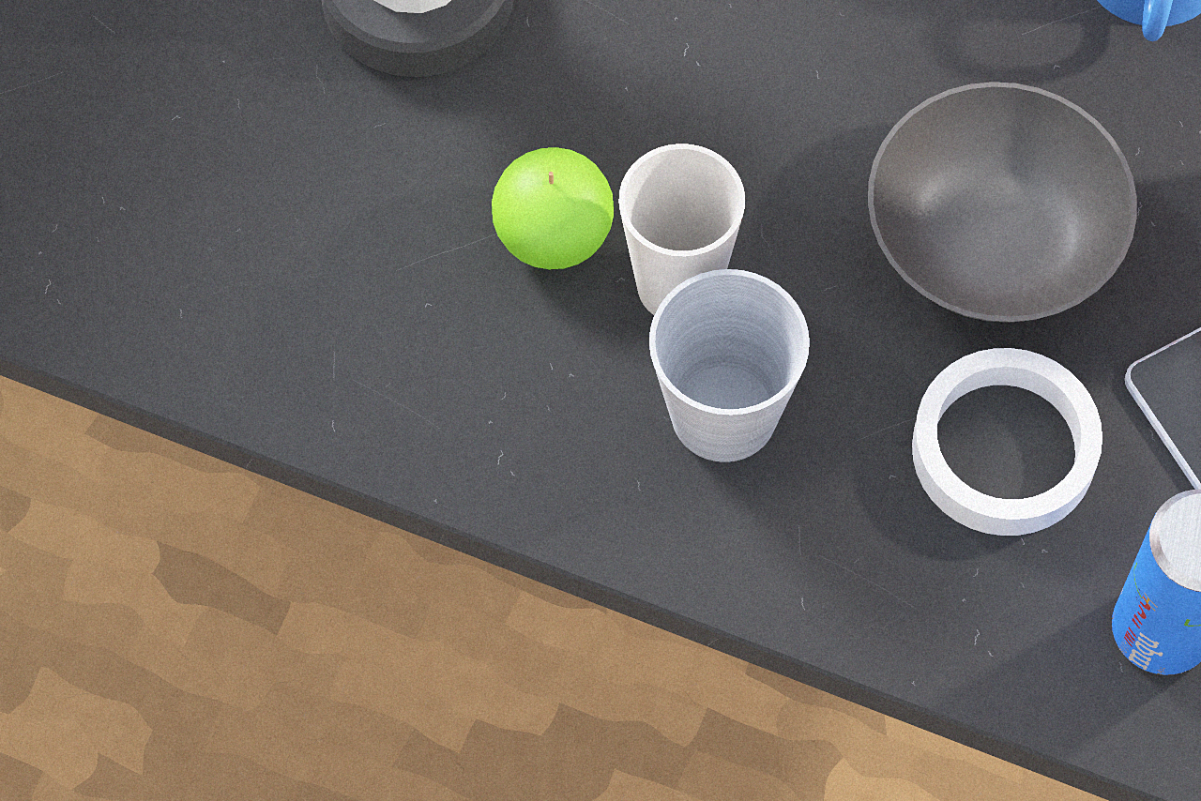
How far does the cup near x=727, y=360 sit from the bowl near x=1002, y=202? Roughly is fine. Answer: Straight line: 0.2 m.
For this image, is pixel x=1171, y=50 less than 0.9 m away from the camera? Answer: no
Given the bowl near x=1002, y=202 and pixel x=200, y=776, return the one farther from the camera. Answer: Pixel x=200, y=776 is deeper.
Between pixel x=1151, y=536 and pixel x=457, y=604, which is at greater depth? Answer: Pixel x=457, y=604.
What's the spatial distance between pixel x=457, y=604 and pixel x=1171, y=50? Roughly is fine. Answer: That's roughly 0.9 m.
